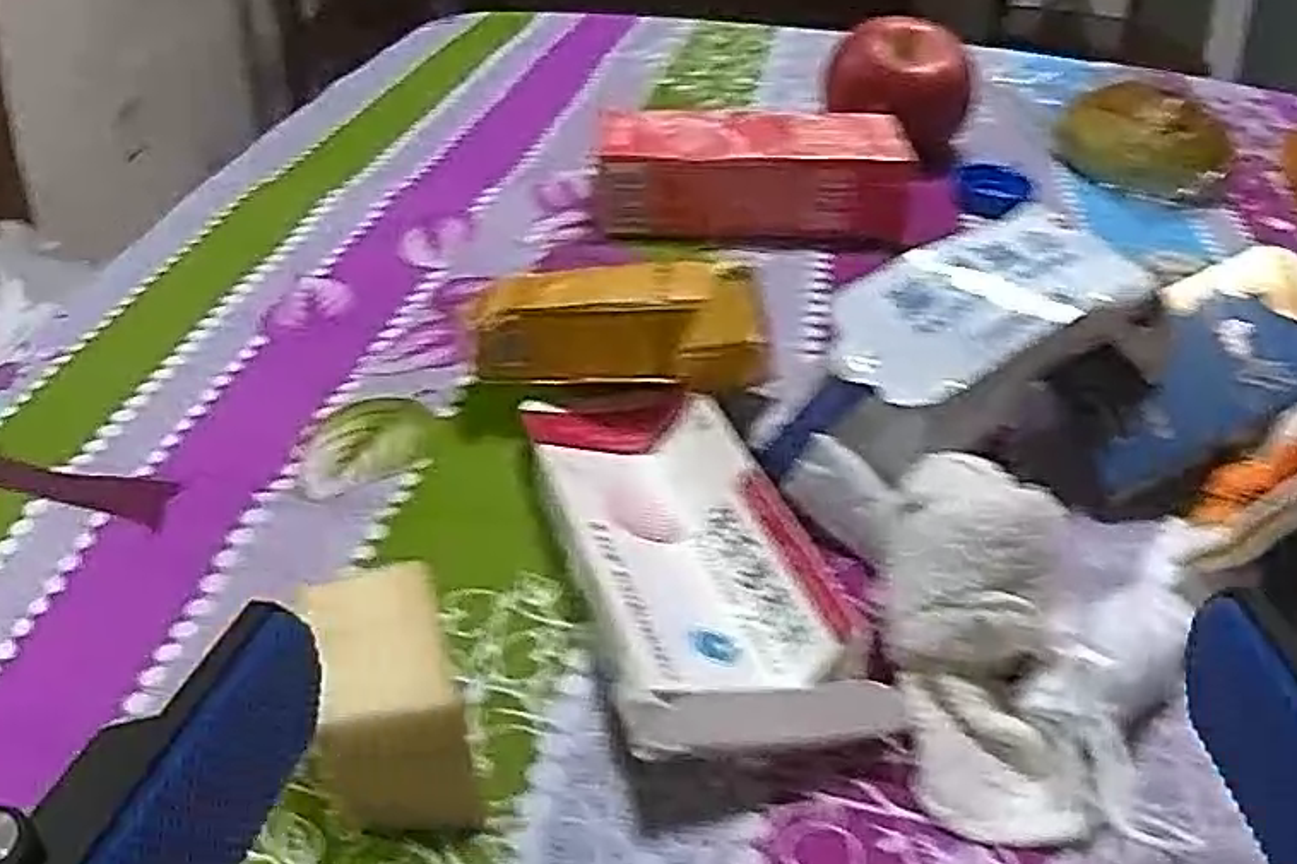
Need the red carton located at (x=675, y=175)'s length. Answer in cm. Answer in JSON. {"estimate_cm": 12.9}
What's the distance to the apple located at (x=902, y=67) from the camera position? Answer in cm. Answer in JSON. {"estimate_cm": 50.0}
How far does the yellow sponge block located at (x=389, y=755) lie from the point of view of this shot? Answer in cm. Answer in JSON. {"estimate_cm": 18.2}
what is distance of the red carton located at (x=675, y=175) to the camera
Answer in cm. Answer in JSON. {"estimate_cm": 42.4}
